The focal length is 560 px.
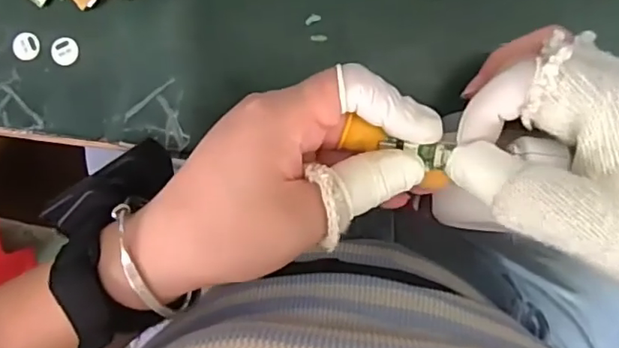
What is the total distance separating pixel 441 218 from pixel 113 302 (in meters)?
0.165

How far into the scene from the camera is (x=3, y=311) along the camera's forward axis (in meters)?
0.278

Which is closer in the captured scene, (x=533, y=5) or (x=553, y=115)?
(x=553, y=115)

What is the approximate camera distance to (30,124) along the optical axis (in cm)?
34.5

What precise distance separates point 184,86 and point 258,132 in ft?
0.397

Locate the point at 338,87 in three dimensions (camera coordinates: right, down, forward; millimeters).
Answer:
(12, -36, 229)

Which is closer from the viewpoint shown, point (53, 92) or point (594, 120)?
point (594, 120)

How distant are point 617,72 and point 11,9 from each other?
33.1 cm

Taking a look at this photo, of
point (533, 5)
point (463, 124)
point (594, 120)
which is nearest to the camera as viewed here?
point (594, 120)

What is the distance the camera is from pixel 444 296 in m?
0.348

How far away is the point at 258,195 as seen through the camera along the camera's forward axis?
0.224m

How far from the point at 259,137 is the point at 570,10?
0.679ft

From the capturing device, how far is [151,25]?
330mm

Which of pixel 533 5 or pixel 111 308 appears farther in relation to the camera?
pixel 533 5

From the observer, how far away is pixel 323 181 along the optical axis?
227mm

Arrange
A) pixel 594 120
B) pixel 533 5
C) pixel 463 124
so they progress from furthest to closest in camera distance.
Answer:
pixel 533 5
pixel 463 124
pixel 594 120

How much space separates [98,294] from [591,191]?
20.1 centimetres

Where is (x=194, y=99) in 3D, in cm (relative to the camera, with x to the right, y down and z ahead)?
(-6.9, -4.5, 32.7)

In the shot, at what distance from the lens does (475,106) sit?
24.1cm

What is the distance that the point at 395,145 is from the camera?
9.73 inches

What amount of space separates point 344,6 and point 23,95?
206 mm

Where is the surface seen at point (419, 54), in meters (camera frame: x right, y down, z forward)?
(0.063, -0.070, 0.324)

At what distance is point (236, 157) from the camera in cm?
22.5
